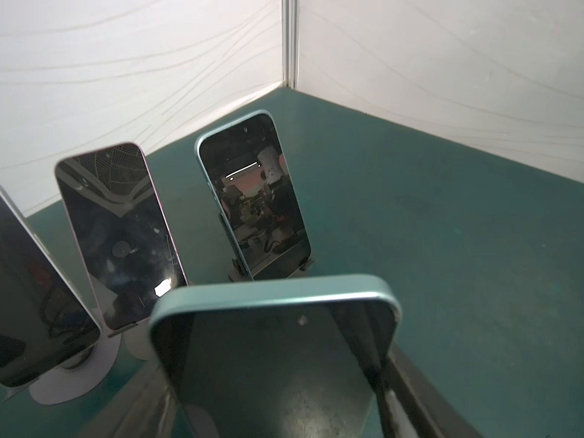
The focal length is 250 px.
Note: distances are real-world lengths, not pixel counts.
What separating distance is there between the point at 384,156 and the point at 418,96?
180 mm

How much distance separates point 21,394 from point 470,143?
752mm

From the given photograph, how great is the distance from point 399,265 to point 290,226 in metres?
0.162

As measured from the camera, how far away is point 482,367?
0.813ft

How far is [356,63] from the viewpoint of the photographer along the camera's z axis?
57.0 centimetres

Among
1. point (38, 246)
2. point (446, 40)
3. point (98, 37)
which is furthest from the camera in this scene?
point (446, 40)

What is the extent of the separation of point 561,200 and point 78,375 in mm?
639

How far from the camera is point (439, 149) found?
1.544 feet

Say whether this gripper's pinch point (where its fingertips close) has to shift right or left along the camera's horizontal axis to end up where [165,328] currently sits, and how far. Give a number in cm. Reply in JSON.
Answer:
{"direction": "left", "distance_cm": 2.4}

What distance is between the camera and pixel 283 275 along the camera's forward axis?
242 mm

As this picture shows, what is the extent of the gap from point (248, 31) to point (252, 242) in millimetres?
530

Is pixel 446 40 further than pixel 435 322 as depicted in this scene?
Yes

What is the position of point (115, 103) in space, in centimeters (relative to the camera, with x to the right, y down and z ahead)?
(-30.4, -18.6, 39.0)

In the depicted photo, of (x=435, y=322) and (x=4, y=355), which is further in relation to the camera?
(x=435, y=322)

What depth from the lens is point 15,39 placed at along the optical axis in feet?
0.887

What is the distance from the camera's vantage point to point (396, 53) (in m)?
0.512

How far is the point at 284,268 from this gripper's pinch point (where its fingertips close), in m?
0.146

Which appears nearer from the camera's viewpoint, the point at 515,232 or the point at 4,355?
the point at 4,355

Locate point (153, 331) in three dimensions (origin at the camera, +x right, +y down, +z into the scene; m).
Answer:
(-0.036, 0.027, 0.062)

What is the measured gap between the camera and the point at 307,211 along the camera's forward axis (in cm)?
37.0

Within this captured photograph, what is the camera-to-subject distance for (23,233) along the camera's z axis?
156 mm

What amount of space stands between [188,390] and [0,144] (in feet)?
1.501

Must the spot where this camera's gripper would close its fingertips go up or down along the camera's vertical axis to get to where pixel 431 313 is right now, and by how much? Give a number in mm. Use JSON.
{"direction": "down", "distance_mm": 46}

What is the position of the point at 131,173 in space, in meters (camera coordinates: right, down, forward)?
(-0.145, -0.039, 0.208)

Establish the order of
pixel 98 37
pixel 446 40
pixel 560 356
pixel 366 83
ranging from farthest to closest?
1. pixel 366 83
2. pixel 446 40
3. pixel 98 37
4. pixel 560 356

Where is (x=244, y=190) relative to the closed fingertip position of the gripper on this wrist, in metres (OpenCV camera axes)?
(-0.031, -0.069, 0.102)

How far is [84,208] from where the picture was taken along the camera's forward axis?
0.632ft
